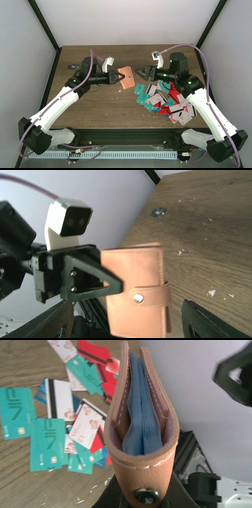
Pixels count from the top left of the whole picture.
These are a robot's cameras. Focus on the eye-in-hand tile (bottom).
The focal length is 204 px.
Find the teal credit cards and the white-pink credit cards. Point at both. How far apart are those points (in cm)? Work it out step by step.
Teal credit cards: at (15, 412), depth ≈ 33.3 cm
White-pink credit cards: at (86, 425), depth ≈ 42.5 cm
Difference across the image ≈ 9.7 cm
Depth difference = 42.5 - 33.3 = 9.2 cm
Distance = sqrt(difference across the image^2 + depth difference^2) = sqrt(9.7^2 + 9.2^2) = 13.4 cm
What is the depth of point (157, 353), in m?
0.76
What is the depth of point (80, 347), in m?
0.49
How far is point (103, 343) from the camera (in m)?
0.57
